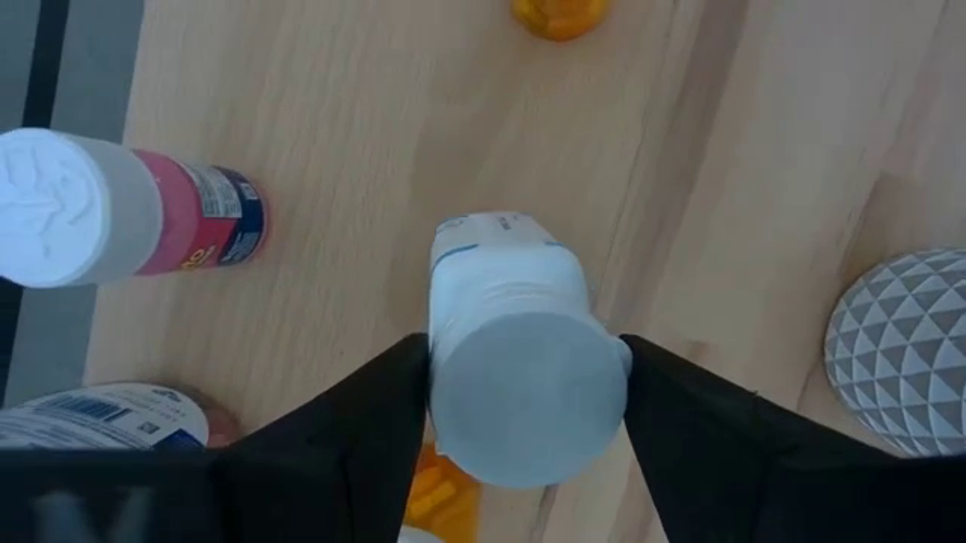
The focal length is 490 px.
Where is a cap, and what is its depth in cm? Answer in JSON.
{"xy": [79, 189], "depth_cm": 11.4}
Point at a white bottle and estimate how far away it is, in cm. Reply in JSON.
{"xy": [532, 364], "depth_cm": 9.1}
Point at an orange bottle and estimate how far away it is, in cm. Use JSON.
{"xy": [444, 492], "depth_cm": 17.7}
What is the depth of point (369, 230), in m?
0.19
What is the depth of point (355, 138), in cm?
18.3
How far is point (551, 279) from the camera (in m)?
0.11
